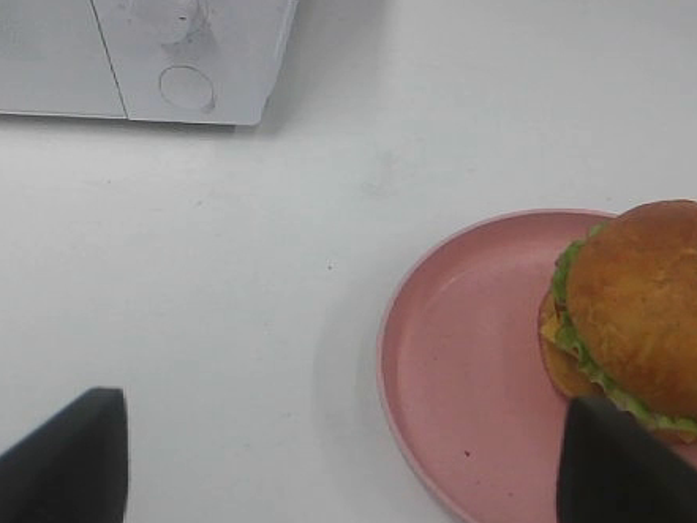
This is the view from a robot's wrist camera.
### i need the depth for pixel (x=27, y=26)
489 millimetres

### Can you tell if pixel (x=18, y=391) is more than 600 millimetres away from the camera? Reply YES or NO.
NO

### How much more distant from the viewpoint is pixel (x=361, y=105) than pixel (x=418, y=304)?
140 millimetres

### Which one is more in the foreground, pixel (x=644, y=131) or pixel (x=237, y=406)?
pixel (x=237, y=406)

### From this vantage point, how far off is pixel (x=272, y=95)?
574 millimetres

